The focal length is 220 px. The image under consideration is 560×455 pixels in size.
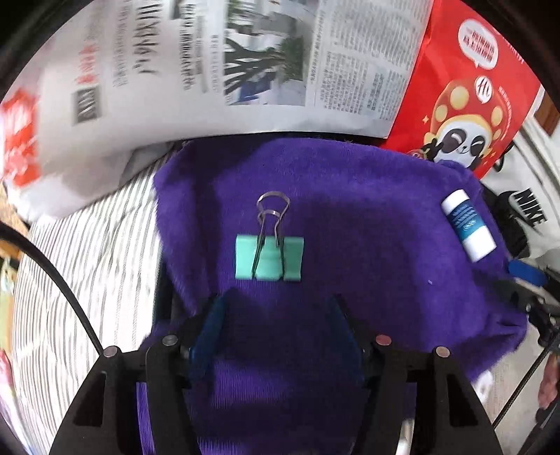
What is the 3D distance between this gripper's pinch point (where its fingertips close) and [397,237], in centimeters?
10.6

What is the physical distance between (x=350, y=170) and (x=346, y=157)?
0.013 m

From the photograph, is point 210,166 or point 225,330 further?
point 210,166

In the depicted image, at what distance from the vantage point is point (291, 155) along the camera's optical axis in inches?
6.13

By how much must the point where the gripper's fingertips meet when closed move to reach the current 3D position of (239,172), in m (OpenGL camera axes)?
(-0.028, 0.088, -0.025)

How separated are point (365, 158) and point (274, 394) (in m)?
0.182

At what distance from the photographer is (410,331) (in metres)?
0.112

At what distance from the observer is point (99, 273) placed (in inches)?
4.81

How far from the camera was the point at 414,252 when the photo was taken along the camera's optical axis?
148 millimetres

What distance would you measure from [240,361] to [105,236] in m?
0.146

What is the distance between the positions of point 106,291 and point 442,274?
0.261m

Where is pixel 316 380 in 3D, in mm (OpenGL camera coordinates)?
(21, -72, -95)

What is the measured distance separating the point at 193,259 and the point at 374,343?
0.327 feet

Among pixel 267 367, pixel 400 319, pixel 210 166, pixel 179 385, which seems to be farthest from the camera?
pixel 210 166

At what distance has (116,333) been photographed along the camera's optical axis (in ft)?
0.336

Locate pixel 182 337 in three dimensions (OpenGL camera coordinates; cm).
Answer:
(-3.5, -3.5, -6.9)

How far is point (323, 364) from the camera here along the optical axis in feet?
0.325

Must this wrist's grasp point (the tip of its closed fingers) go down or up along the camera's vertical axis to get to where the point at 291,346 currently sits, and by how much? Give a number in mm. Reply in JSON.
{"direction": "down", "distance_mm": 19}

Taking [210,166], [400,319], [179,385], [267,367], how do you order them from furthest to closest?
1. [210,166]
2. [400,319]
3. [267,367]
4. [179,385]

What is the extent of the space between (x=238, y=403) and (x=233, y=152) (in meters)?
0.168

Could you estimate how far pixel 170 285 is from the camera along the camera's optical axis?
0.111m

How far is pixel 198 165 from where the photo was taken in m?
0.149

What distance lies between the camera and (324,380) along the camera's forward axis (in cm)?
9.5

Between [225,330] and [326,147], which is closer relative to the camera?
[225,330]

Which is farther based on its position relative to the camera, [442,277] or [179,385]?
[442,277]

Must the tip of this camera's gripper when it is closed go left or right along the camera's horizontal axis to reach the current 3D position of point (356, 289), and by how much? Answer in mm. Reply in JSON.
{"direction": "right", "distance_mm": 51}

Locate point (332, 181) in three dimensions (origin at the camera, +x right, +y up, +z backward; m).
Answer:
(0.044, 0.048, -0.158)
